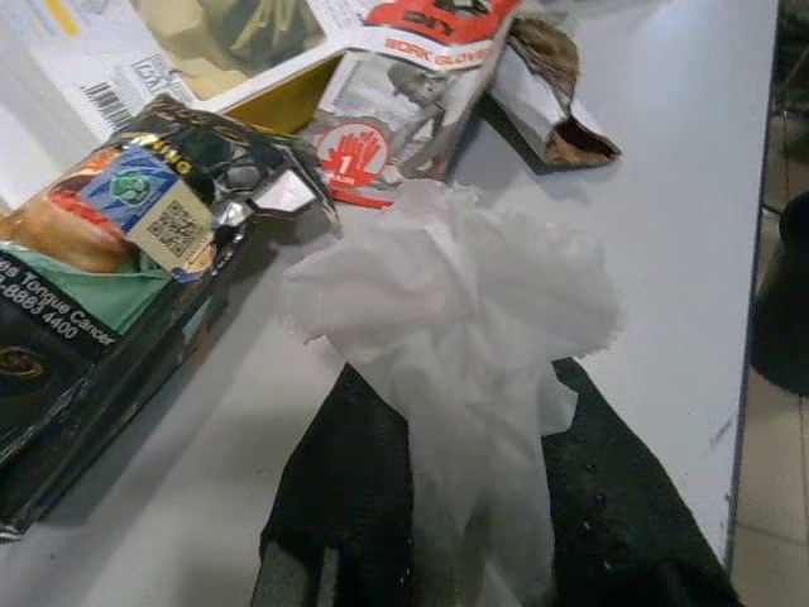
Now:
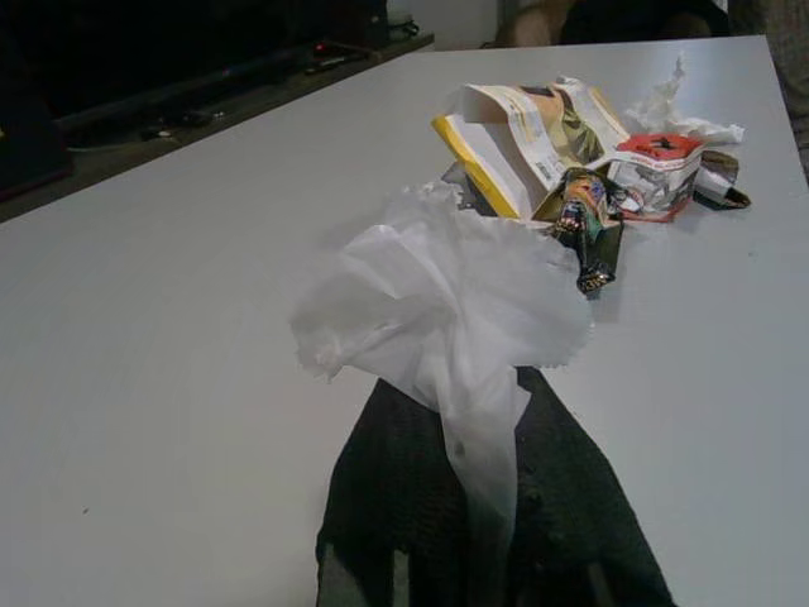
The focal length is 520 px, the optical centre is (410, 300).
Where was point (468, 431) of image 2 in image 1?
moved
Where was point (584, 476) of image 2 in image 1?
on the gripper
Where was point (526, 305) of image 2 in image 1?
moved
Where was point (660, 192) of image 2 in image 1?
[424, 131]
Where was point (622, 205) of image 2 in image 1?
[258, 199]
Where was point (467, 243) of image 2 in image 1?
moved
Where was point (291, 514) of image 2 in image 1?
out of view
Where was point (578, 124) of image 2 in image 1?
out of view
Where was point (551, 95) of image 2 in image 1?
out of view
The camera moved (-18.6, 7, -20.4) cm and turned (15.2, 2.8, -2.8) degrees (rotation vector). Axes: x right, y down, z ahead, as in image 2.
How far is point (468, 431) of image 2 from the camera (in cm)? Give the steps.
Match in image 1: it moved, so can't triangulate
Depth ≈ 6.6 cm
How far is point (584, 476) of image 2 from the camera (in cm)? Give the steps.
Match in image 1: it moves with the camera, so can't triangulate
Depth ≈ 6.3 cm
